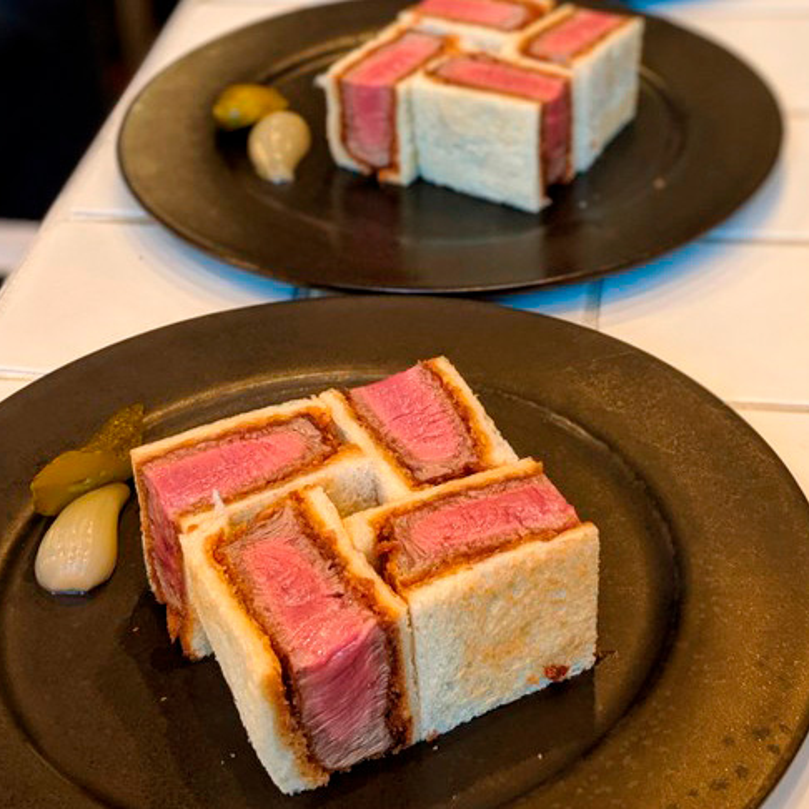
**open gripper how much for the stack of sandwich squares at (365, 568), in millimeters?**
115 millimeters

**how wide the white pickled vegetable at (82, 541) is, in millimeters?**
19 millimeters

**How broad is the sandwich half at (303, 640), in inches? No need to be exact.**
2 inches

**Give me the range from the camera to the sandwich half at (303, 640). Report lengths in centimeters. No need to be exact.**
47 centimeters

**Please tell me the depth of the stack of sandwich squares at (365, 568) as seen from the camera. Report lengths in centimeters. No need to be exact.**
49 centimeters

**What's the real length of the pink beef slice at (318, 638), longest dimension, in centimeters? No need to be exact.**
6 centimeters

